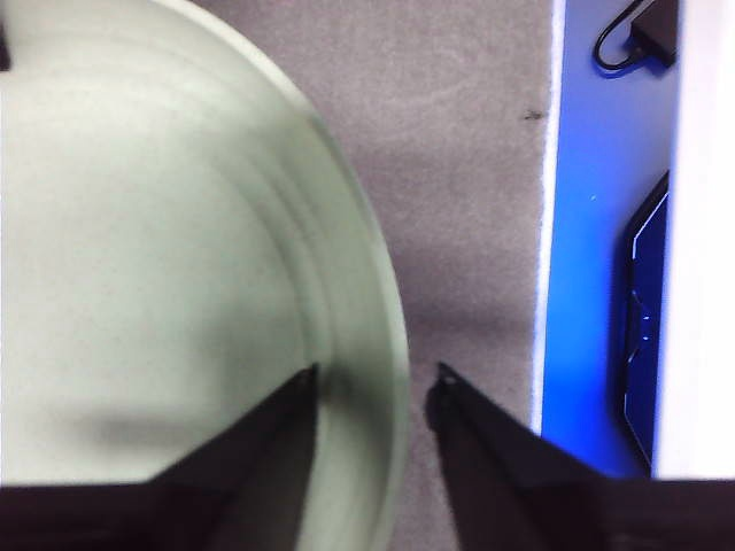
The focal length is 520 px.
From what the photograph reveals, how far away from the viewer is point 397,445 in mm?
118

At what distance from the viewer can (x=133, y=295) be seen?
0.529 ft

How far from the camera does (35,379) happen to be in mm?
161

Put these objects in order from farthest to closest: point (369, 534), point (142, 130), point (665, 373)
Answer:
point (665, 373), point (142, 130), point (369, 534)

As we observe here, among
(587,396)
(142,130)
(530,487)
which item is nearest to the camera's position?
(530,487)

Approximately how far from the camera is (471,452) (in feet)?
0.320

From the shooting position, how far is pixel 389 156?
0.908 ft

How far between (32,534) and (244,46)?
10.4cm

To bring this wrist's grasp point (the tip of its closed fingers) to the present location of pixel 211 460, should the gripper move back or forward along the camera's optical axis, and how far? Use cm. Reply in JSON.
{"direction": "back", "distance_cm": 3.8}

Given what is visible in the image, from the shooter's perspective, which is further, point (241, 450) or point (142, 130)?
point (142, 130)

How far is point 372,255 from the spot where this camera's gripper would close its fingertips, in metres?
0.035

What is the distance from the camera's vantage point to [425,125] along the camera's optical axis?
270 millimetres

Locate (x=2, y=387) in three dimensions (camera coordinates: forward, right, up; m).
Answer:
(0.158, -0.113, -0.034)

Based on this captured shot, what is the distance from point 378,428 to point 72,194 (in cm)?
11.3

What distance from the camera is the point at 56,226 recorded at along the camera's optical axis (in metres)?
0.157

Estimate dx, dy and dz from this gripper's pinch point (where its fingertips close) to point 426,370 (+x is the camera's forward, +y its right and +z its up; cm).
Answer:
(14.2, 2.5, -1.8)

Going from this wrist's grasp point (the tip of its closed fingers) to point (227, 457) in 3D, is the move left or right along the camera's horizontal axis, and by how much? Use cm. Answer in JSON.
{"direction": "left", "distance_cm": 2.5}

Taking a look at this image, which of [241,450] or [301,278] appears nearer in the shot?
[241,450]

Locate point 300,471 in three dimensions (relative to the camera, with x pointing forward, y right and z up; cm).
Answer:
(11.2, -1.6, -4.2)

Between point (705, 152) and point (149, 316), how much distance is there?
0.755 feet

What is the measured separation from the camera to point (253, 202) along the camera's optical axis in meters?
0.152

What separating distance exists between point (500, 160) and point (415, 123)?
49mm

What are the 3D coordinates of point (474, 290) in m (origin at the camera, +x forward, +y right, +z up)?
(0.257, 0.049, -0.007)

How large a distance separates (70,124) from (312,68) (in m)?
0.174

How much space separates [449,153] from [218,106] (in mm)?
150

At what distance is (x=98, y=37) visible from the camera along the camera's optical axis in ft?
0.437

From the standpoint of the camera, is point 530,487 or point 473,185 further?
point 473,185
